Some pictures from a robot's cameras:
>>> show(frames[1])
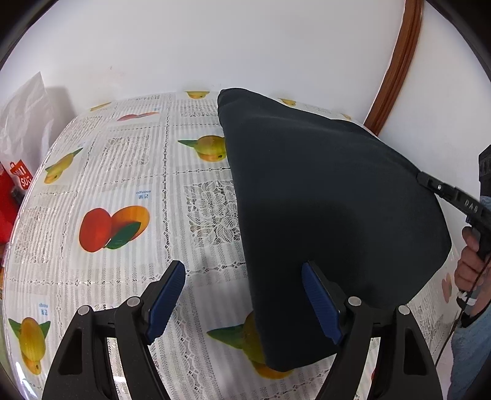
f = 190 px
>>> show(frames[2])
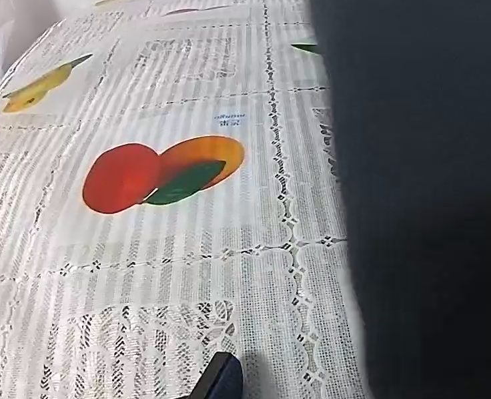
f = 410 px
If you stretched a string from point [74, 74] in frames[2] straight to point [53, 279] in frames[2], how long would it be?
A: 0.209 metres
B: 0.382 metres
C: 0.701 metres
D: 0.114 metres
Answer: A
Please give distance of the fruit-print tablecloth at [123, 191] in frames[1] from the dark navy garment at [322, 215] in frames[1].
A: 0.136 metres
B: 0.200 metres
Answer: B
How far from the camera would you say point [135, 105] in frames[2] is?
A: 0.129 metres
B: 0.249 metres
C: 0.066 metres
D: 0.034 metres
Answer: B
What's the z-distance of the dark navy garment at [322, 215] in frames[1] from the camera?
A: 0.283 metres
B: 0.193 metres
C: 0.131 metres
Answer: C
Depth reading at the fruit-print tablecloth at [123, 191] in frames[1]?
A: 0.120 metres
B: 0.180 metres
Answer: B
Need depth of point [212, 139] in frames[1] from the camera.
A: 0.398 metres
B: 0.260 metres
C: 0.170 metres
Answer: B
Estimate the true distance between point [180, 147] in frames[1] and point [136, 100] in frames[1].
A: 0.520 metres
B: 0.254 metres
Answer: B
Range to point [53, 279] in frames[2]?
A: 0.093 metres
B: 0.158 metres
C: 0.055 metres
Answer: B
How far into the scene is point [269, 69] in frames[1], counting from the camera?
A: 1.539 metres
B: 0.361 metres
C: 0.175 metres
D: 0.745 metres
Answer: B
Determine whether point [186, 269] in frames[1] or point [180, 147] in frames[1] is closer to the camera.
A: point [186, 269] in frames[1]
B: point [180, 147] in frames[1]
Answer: A
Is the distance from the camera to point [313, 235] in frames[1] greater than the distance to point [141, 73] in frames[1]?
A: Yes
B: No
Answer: B
